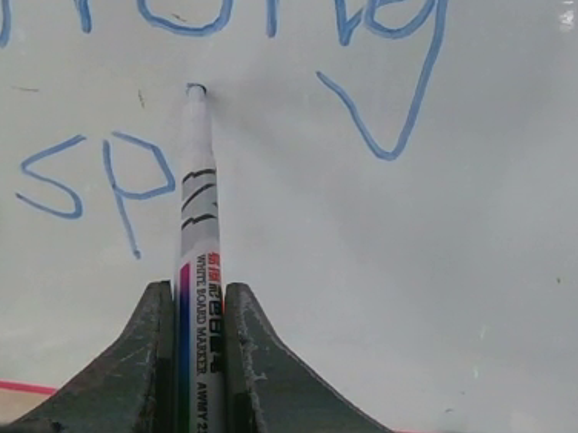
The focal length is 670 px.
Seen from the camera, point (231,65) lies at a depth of 0.18 m.
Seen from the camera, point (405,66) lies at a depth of 0.18 m.
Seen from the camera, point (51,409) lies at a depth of 0.08 m.
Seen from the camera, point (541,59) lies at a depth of 0.17 m.
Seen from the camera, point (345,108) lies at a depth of 0.19 m.
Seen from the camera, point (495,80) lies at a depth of 0.18 m.
